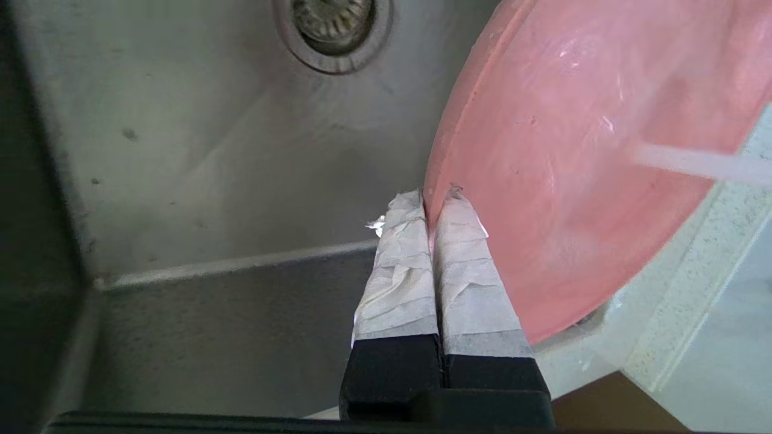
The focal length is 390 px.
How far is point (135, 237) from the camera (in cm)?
37.8
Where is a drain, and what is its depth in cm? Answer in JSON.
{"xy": [333, 31], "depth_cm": 38.7}
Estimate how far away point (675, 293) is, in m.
0.45
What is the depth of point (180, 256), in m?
0.41
